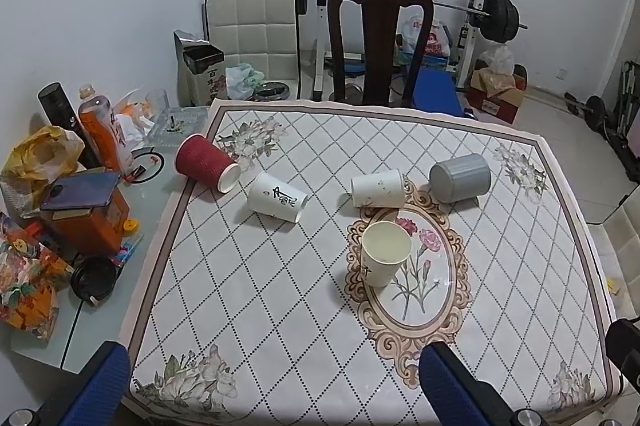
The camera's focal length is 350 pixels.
Switching this landscape shot to portrait by rotating it 90 degrees to the left, is the small white cup at [385, 241] above or below the red ribbed cup at [198, 158]?
Above
Measured horizontally, which is nearer the left border of the photo: the red ribbed cup at [198, 158] or the small white cup at [385, 241]?
The red ribbed cup
Does the yellow bag at [48, 156] appear somewhere other than right of the photo's centre?
Yes
In which direction, right or left, would the yellow bag at [48, 156] travel across the frame if it were taken away from the middle?
Left
